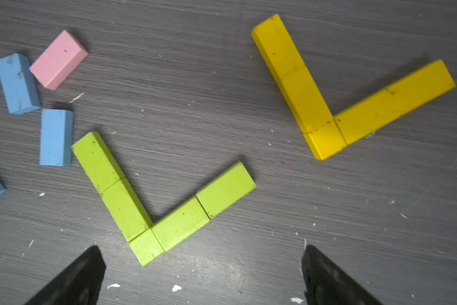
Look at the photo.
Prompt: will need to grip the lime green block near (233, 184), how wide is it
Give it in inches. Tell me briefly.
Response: About 1.2 in, judging by the image.

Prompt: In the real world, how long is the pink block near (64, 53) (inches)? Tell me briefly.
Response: around 2.4 in

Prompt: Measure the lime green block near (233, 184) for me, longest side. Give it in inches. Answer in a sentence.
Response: I'd put the lime green block near (233, 184) at 2.3 in.

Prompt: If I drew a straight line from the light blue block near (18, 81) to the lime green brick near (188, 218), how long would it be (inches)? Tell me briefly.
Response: Roughly 9.7 in in a straight line.

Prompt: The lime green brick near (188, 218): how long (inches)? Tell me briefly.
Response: Probably 2.3 in.

